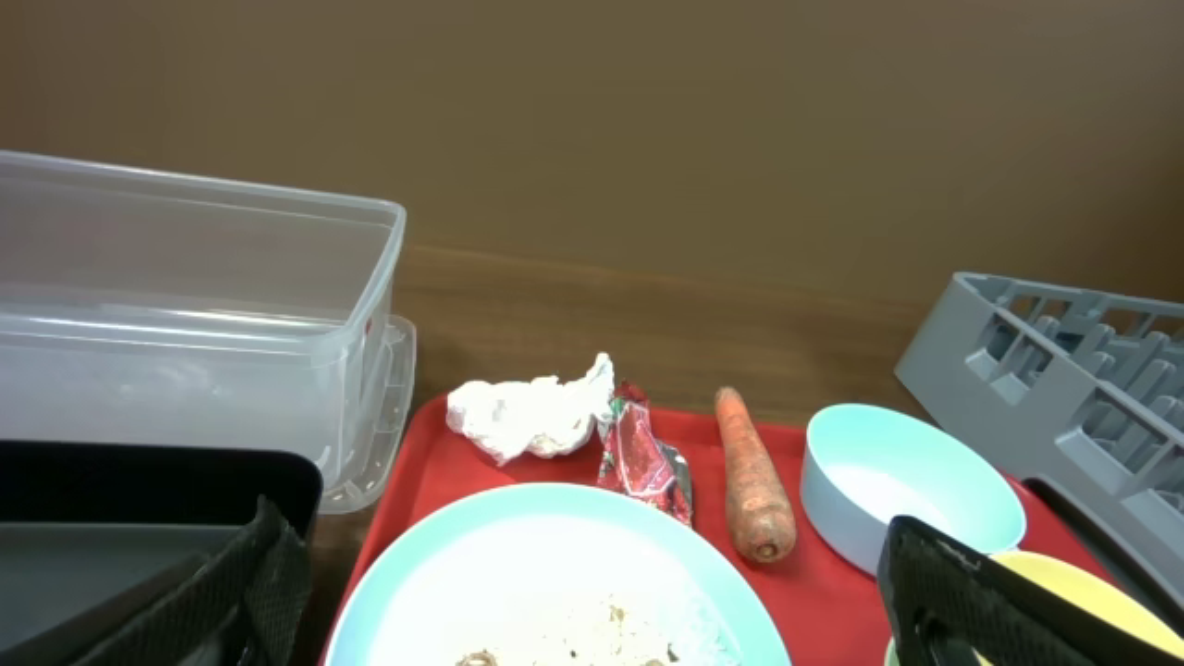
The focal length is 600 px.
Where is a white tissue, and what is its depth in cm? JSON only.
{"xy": [537, 417], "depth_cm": 35.1}
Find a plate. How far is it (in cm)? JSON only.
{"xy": [531, 555], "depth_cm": 29.0}
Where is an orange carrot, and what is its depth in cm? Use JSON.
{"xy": [759, 509], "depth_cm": 31.2}
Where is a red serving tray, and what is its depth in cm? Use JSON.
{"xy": [820, 594], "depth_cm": 31.3}
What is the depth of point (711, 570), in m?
0.289
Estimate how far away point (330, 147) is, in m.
0.555
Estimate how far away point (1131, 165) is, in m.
0.642
